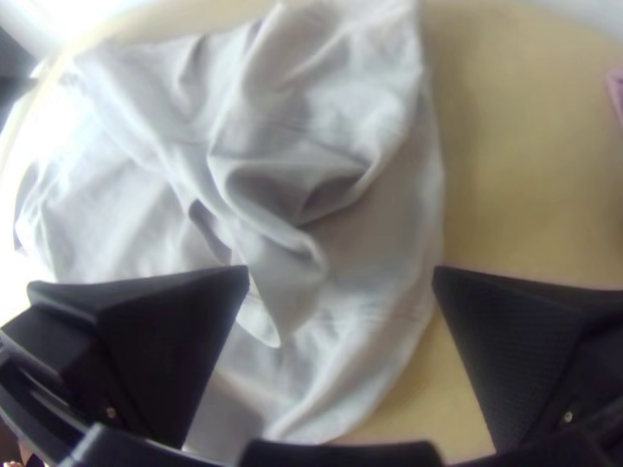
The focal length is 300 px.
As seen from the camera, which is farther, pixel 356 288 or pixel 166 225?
pixel 166 225

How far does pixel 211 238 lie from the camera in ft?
0.639

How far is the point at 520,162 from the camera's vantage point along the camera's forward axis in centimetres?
16.4

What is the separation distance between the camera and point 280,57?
0.547 feet

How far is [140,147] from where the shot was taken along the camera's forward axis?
0.742 ft

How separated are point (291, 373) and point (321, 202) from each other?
0.348 feet

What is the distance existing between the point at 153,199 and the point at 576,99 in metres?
0.365

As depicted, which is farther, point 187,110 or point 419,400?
point 187,110

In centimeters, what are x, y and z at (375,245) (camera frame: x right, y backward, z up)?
(3.7, -17.0, -0.7)

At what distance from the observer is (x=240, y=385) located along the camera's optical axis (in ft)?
0.583

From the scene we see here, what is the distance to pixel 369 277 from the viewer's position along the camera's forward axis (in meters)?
0.166

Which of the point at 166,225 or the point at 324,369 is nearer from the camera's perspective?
the point at 324,369

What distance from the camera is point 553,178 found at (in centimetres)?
15.5

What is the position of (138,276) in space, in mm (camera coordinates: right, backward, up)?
(-135, -203, -37)

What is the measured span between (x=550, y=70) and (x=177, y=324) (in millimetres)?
307

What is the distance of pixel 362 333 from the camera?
0.156 m

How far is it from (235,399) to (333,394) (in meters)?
0.068

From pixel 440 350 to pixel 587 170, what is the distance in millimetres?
173

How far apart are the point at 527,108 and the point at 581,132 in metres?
0.054

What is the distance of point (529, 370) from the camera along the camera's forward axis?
1.97 inches

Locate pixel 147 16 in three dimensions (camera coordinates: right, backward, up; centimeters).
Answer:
(-27.4, -32.1, 32.4)
